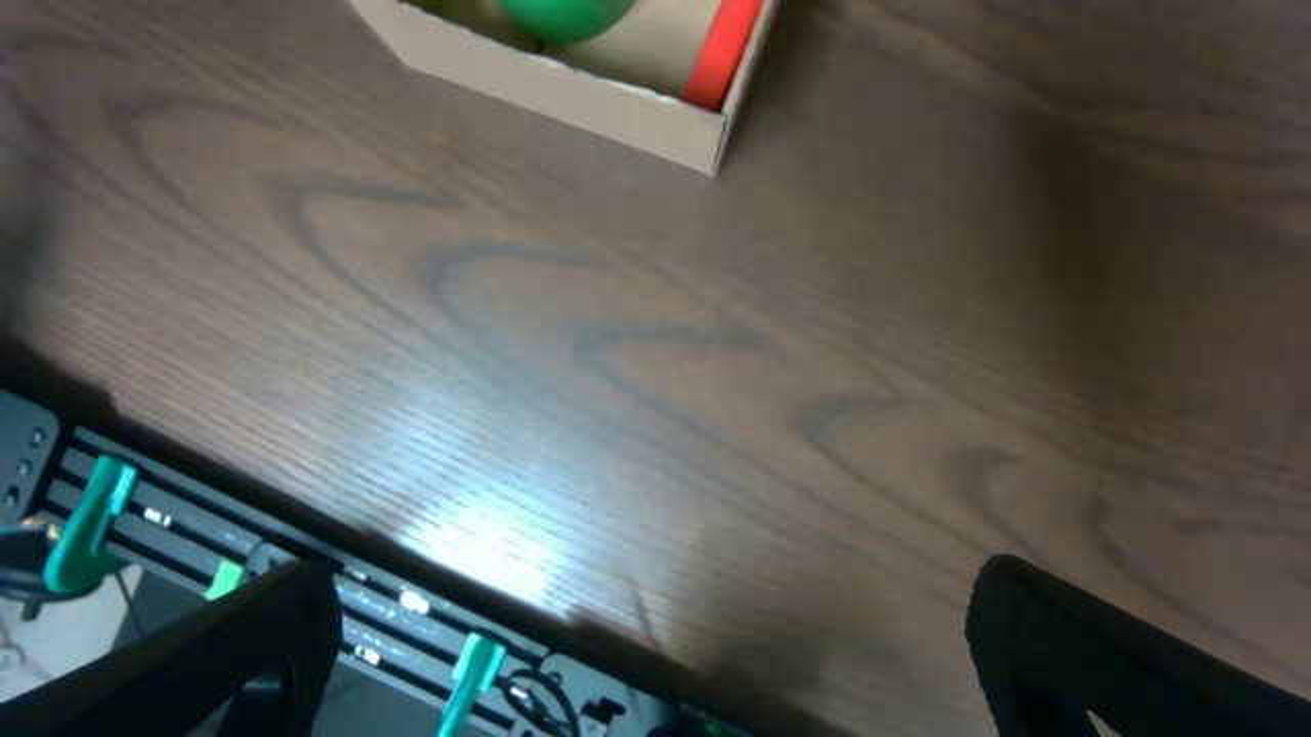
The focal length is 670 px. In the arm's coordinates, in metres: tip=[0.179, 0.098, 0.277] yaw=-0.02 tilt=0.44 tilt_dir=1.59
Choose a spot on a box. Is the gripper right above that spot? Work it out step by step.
Box: pixel (640, 115)
Going straight down, the gripper lands at: (661, 431)
Offset right in the picture: about -0.011 m
Offset up in the picture: about 0.156 m
Picture right, in the arm's axes = (cos(yaw), sin(yaw)) = (cos(-0.02), sin(-0.02)) = (1.000, -0.020)
Picture up, in the arm's axes = (-sin(yaw), cos(yaw)) = (0.020, 1.000)
Move = offset right * picture right + offset up * picture up = -0.011 * (1.000, -0.020) + 0.156 * (0.020, 1.000) = (-0.008, 0.156) m
New position = tip + move = (0.179, 0.098) + (-0.008, 0.156) = (0.171, 0.254) m
Distance to move = sqrt((-0.008)^2 + 0.156^2) = 0.156 m
Lined up (within 0.02 m)? 0.156 >= 0.02, so no
